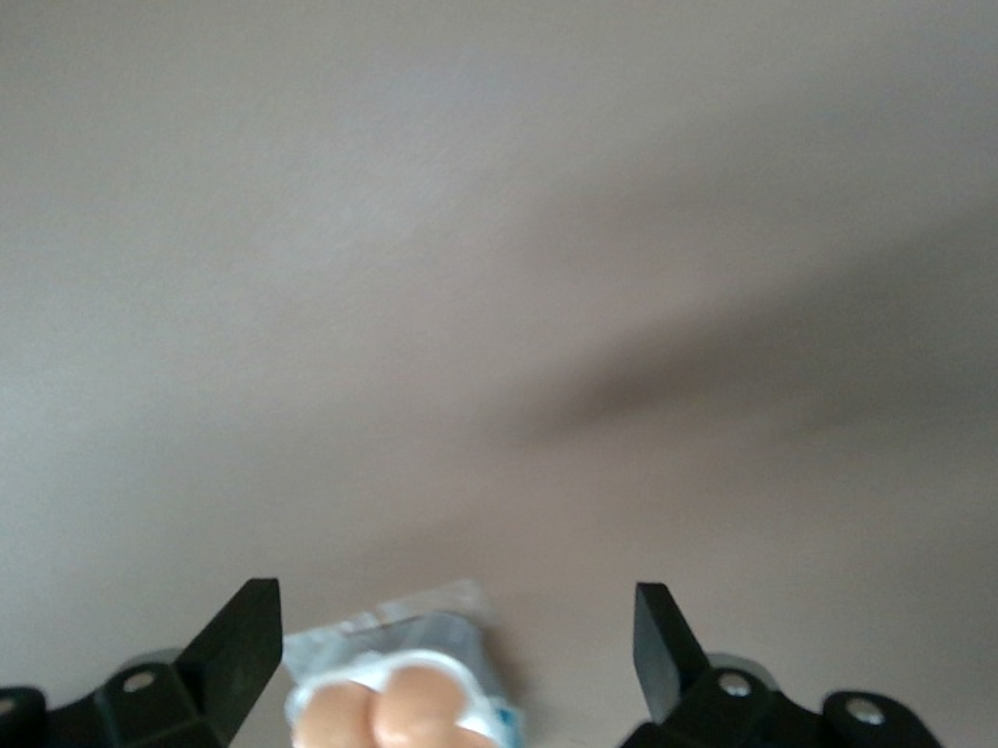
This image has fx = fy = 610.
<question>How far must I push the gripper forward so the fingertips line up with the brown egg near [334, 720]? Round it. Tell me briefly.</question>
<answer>Looks like 5in.</answer>
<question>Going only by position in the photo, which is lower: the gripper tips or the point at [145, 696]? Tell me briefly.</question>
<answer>In the photo, the point at [145, 696] appears lower than the gripper tips.</answer>
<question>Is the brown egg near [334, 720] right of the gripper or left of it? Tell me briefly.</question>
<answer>Left, as far as I can tell.</answer>
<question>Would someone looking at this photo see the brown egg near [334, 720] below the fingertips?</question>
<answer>Yes.</answer>
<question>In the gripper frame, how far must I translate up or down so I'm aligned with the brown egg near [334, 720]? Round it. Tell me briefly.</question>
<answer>About 5in down.</answer>
